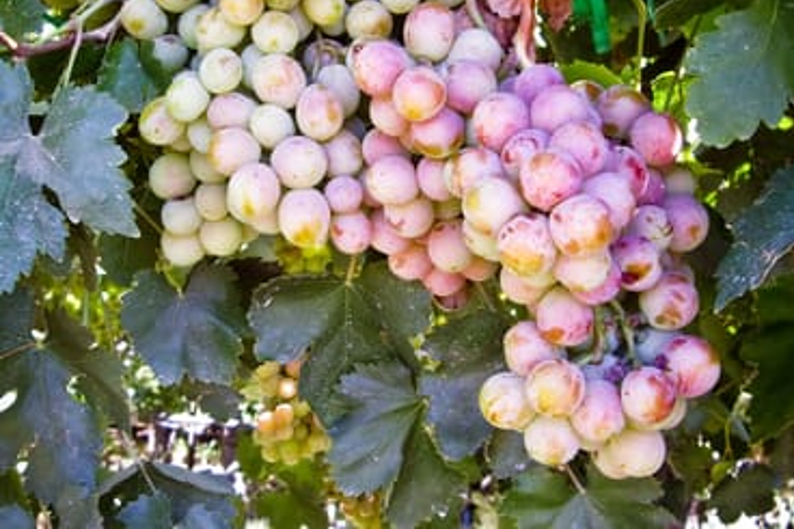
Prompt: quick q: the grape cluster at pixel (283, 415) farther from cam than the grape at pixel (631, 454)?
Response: Yep.

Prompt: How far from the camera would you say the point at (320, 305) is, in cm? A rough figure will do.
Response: 81

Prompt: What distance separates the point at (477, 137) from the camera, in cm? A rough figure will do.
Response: 69

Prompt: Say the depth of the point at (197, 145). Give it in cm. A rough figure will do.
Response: 75

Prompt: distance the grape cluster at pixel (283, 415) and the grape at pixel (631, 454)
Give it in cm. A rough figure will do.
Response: 63

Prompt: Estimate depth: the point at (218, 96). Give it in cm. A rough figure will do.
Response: 74

